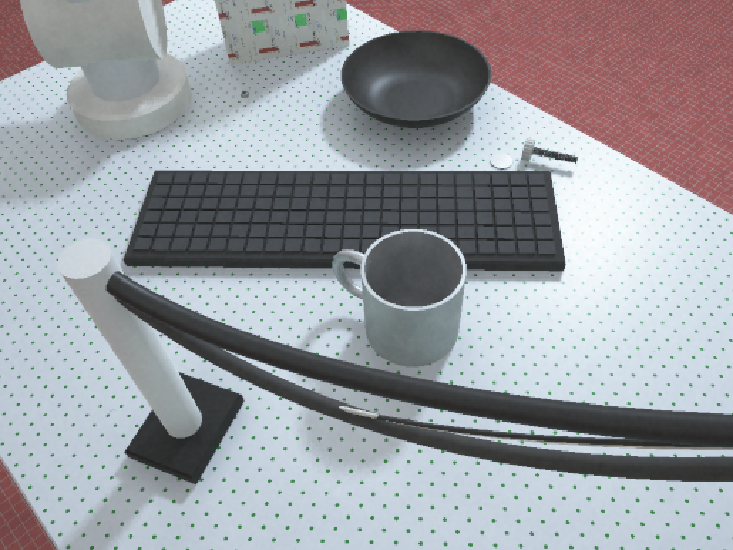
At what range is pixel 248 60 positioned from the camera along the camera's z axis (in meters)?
0.873

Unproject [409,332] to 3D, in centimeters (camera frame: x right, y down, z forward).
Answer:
(3.5, 4.7, 52.7)

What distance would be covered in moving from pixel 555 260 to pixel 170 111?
1.575 feet

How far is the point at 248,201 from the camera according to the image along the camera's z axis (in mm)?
685

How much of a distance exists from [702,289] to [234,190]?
477mm

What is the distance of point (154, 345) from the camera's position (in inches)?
17.00

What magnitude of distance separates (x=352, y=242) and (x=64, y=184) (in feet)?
1.141

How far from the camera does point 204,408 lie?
1.756ft

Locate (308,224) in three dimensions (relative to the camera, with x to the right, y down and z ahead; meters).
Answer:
(-0.059, -0.051, 0.664)

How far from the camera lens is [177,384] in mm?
473

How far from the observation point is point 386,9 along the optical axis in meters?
2.752

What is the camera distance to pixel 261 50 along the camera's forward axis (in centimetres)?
86.6

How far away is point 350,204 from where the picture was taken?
0.676 metres

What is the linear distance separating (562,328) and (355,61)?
0.425m
